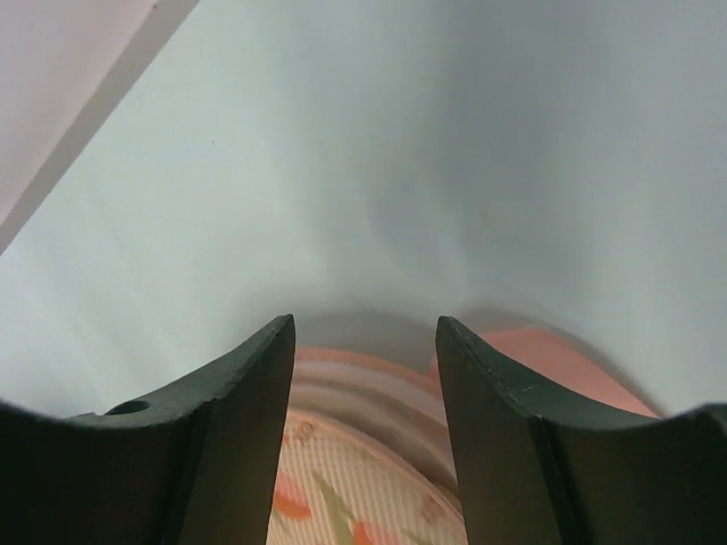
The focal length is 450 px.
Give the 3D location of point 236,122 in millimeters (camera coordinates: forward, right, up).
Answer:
(229, -65, 76)

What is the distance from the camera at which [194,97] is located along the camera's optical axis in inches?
9.42

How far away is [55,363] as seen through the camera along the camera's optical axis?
46.9cm

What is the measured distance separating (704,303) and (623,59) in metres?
0.085

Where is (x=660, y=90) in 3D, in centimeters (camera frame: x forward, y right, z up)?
(13.5, 9.3, 5.5)

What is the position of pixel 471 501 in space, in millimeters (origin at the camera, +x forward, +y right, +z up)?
(97, 24, -51)

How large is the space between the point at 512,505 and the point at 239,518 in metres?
0.052

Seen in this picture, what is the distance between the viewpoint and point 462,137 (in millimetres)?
172

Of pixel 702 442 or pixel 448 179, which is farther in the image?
pixel 448 179

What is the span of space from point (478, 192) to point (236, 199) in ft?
0.446

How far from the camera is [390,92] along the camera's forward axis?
18.1 cm

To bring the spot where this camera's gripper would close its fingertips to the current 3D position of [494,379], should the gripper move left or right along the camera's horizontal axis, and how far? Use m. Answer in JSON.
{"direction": "right", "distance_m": 0.028}

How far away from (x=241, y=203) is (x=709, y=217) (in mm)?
208

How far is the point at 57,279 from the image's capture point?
0.402 m

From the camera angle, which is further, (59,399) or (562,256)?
(59,399)

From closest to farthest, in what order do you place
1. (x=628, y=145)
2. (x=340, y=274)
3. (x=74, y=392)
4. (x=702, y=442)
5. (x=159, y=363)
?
(x=702, y=442), (x=628, y=145), (x=340, y=274), (x=159, y=363), (x=74, y=392)

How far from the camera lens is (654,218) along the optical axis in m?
0.146

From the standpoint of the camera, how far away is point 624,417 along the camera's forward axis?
0.225 ft

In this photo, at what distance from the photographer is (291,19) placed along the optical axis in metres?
0.194

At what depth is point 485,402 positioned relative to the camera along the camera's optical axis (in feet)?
0.280

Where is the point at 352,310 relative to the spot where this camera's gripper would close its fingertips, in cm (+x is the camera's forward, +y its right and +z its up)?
(7.8, -0.4, -0.4)

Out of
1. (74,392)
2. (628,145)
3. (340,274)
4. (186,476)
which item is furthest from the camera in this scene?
(74,392)

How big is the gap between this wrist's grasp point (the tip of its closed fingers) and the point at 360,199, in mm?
74

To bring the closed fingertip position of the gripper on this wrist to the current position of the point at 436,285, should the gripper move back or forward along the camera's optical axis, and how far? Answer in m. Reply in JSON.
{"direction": "forward", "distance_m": 0.048}

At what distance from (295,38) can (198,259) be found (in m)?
0.148

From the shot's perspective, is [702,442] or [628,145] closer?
[702,442]

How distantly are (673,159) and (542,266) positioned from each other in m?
0.055
